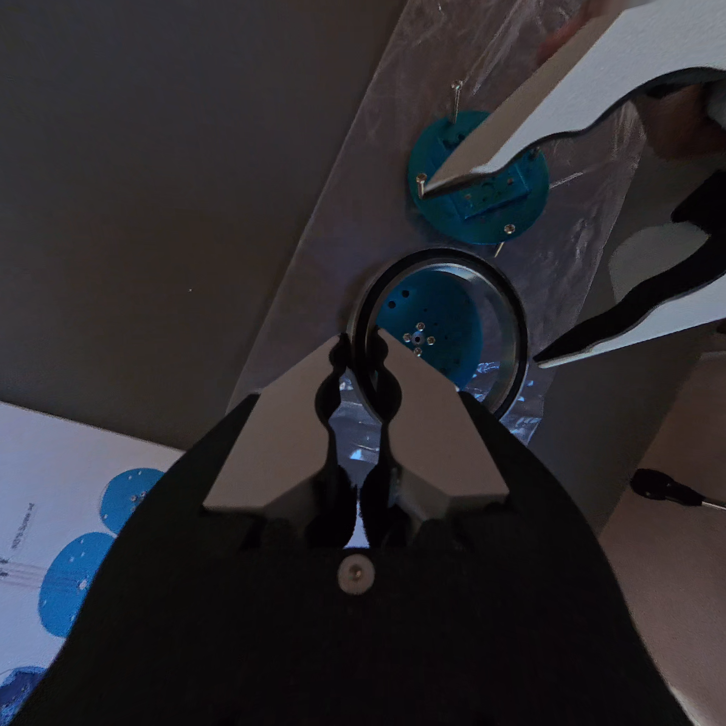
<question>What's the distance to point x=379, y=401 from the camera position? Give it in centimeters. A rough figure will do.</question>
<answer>Roughly 11 centimeters.</answer>
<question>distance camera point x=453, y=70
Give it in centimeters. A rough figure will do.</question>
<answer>Roughly 18 centimeters.</answer>
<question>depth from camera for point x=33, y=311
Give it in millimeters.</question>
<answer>Roughly 140 millimeters.</answer>
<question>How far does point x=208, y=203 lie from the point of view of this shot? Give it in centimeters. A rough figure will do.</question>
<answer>Roughly 15 centimeters.</answer>
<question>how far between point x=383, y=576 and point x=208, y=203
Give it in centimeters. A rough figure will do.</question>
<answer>Roughly 17 centimeters.</answer>
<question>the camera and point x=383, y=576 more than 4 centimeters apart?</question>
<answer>Yep.</answer>
